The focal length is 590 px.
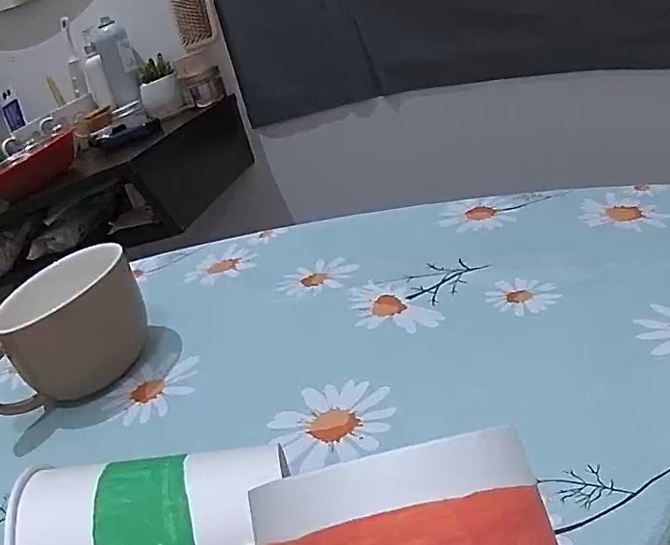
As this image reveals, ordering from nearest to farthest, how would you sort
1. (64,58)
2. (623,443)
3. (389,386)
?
(623,443) → (389,386) → (64,58)

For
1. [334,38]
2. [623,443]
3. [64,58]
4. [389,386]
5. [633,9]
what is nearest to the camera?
[623,443]

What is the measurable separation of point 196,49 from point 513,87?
0.536 meters

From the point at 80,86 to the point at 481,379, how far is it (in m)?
1.036

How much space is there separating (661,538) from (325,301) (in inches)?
9.81

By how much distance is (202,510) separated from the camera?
16.0cm

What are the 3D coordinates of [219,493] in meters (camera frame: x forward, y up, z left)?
(0.164, -0.063, 0.035)

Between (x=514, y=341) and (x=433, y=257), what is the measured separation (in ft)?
0.383

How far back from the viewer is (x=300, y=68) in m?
0.972

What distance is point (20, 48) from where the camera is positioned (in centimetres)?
102.5

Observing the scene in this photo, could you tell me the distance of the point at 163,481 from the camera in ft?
0.550

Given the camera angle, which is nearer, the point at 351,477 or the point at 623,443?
the point at 351,477

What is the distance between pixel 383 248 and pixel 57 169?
70.0cm

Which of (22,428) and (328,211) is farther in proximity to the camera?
(328,211)

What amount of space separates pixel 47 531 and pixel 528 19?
0.913m

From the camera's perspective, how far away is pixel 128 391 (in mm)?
345

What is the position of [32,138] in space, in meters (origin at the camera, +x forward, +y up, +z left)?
(1.031, 0.287, 0.587)

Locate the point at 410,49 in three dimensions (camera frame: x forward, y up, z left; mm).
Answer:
(910, 365, -108)

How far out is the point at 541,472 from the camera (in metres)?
0.205

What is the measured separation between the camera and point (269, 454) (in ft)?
0.583

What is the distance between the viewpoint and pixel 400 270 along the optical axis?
382 mm

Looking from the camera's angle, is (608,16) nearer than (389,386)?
No

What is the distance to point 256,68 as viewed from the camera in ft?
3.258
